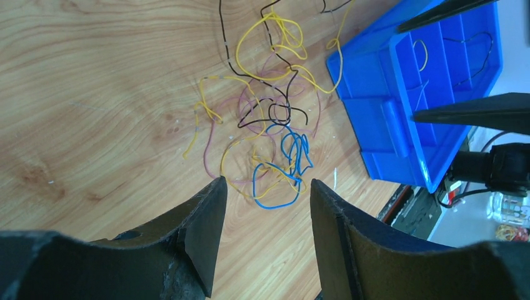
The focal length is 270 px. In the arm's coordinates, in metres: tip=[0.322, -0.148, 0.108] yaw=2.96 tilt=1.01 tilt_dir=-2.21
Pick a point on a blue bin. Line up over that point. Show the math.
Blue bin: pixel (385, 90)
Spot straight below the gripper: (198, 169)
Offset right in the image ≈ 0.179 m
Offset up in the image ≈ 0.082 m
Image right, in the arm's axes = (cos(yaw), sin(yaw)) = (cos(2.96), sin(2.96)) = (-0.984, 0.181)
Image up, in the arm's axes = (-sin(yaw), cos(yaw)) = (-0.181, -0.984)
Move = offset right · image right + offset up · image up = 0.179 · (-0.984, 0.181) + 0.082 · (-0.181, -0.984) = (-0.191, -0.048) m
New position = tip + move = (0.322, -0.148) + (-0.191, -0.048) = (0.131, -0.196) m
Length of the move = √((-0.191)² + (-0.048)²) = 0.197 m
Lined up to begin with (within 0.02 m)? 0.197 ≥ 0.02, so no
